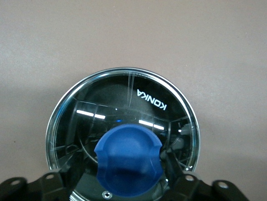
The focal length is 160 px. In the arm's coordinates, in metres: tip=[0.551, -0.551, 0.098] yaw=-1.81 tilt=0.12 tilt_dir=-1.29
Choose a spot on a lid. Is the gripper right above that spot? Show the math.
Lid: pixel (125, 109)
Where the gripper would land: (124, 163)
Offset right in the image ≈ 0.003 m
Offset up in the image ≈ 0.054 m
Image right, in the arm's axes = (cos(yaw), sin(yaw)) = (cos(-1.81), sin(-1.81)) = (-0.237, -0.972)
Image up, in the arm's axes = (-sin(yaw), cos(yaw)) = (0.972, -0.237)
Move = offset right * image right + offset up * image up = 0.003 * (-0.237, -0.972) + 0.054 * (0.972, -0.237) = (0.052, -0.016) m
New position = tip + move = (0.551, -0.551) + (0.052, -0.016) = (0.603, -0.567) m
Length of the move = sqrt(0.052^2 + (-0.016)^2) = 0.054 m
Lined up (within 0.02 m)? 0.054 >= 0.02, so no
